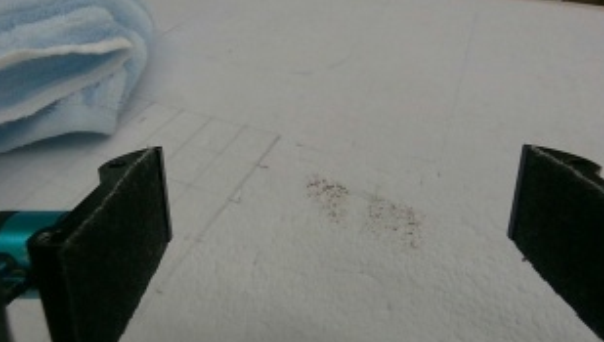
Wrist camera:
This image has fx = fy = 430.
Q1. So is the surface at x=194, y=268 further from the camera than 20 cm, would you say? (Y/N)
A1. N

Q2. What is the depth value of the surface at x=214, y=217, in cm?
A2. ~16.8 cm

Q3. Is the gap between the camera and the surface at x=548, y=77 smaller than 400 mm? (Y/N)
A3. Y

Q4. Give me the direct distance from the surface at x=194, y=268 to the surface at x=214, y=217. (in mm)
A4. ~24 mm

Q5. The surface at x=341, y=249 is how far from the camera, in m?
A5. ~0.156 m

